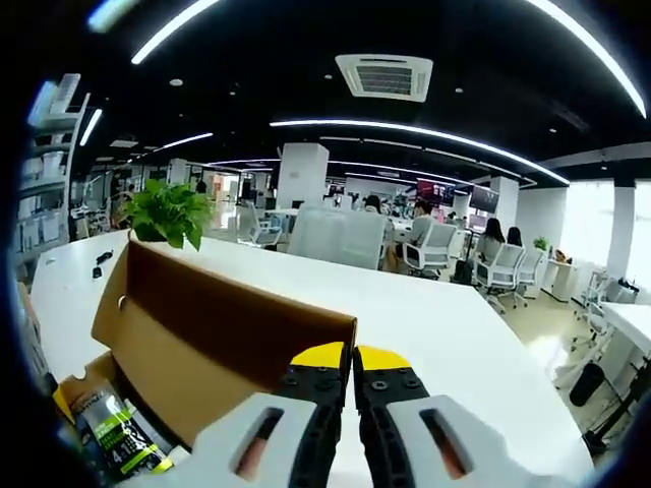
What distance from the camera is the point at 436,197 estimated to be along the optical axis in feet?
9.935

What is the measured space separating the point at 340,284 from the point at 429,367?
1.452 feet

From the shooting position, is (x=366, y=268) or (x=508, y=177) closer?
(x=366, y=268)

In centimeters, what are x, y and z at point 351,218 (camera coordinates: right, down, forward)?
(4.4, -14.6, 105.7)

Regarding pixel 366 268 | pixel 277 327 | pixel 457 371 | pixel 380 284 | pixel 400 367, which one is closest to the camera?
pixel 400 367

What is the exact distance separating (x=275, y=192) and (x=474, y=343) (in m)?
5.325

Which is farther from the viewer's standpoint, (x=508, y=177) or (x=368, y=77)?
(x=508, y=177)

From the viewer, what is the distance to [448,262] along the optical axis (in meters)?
2.493

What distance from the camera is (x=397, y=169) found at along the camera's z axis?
5018 mm

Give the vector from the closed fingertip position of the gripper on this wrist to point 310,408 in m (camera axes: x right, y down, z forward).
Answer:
(-0.022, -0.002, -0.071)

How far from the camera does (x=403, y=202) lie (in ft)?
15.537

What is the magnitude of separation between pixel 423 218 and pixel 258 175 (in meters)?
4.183

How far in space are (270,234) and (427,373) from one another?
2.800 m

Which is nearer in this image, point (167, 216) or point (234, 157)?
point (167, 216)

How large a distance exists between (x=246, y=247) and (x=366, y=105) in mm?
2883

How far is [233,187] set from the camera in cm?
462.8

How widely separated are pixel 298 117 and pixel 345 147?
1.947 metres

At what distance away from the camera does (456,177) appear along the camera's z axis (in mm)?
5089

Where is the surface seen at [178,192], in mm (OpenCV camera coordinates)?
(-531, -178, 525)

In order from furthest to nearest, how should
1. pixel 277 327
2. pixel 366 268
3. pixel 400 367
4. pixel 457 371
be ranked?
pixel 366 268 > pixel 457 371 > pixel 277 327 > pixel 400 367

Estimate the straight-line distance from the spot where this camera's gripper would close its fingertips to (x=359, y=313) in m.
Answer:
0.447

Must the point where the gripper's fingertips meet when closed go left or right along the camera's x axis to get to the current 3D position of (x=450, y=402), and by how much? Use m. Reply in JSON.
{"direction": "right", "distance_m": 0.025}

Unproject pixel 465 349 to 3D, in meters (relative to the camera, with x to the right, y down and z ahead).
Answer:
(0.294, 0.244, 0.410)

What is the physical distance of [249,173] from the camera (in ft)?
15.691

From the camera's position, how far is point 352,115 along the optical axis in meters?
3.130

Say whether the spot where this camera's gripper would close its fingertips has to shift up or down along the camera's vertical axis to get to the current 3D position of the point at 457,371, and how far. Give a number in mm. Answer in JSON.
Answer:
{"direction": "down", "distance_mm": 198}

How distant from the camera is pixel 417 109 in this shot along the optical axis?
2562mm
